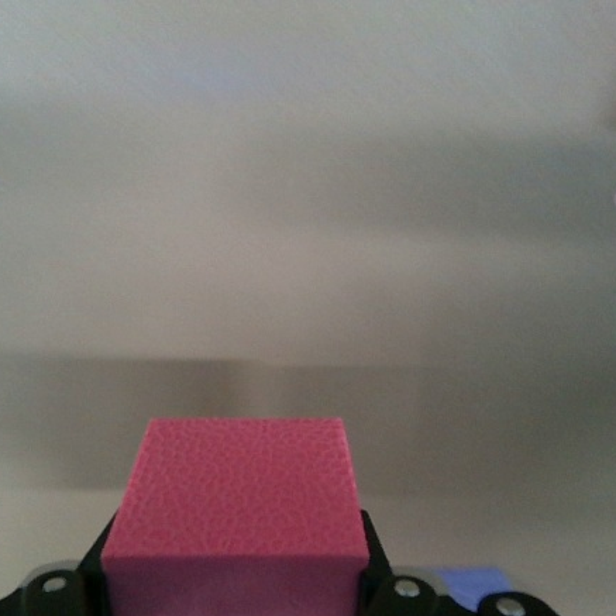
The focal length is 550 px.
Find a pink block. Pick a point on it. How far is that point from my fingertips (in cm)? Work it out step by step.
Where the fingertips would meet: at (243, 550), depth: about 16.4 cm
Pink block: at (234, 553), depth: about 11.6 cm
Ahead = object depth - fingertip depth = 11.6 - 16.4 = -4.8 cm
Right of the fingertips: about 0.1 cm
Down from the fingertips: about -1.8 cm
Distance = sqrt(ahead^2 + right^2 + down^2) = sqrt((-4.8)^2 + 0.1^2 + (-1.8)^2) = 5.1 cm
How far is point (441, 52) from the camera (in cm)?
18.1
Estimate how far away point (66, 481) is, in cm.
25.1
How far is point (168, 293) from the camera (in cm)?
21.4
